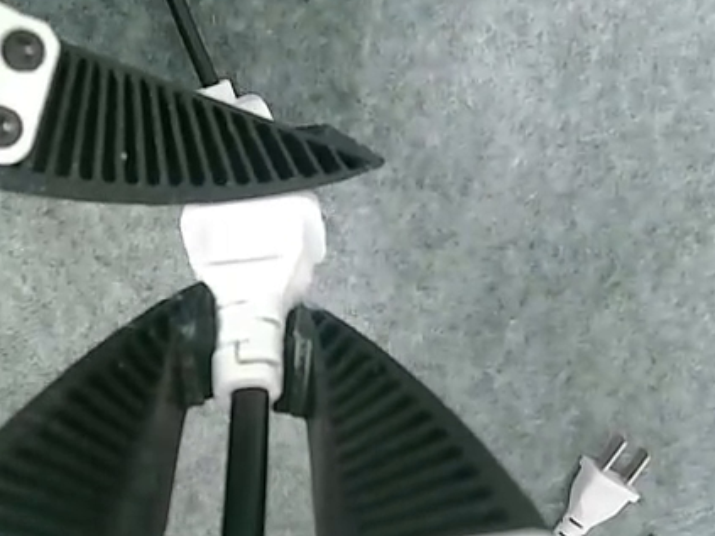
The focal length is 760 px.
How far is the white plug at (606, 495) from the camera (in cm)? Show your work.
True span ≈ 2.3 cm
Endpoints: (573, 484), (627, 503)
Apparent span = sqrt((627 - 573)^2 + (503 - 484)^2) = 57 px
Distance = focal length * true span / apparent span = 760 * 2.3 / 57 = 30.7 cm
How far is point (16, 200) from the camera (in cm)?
25.6
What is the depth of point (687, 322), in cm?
31.9
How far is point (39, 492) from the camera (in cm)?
8.6
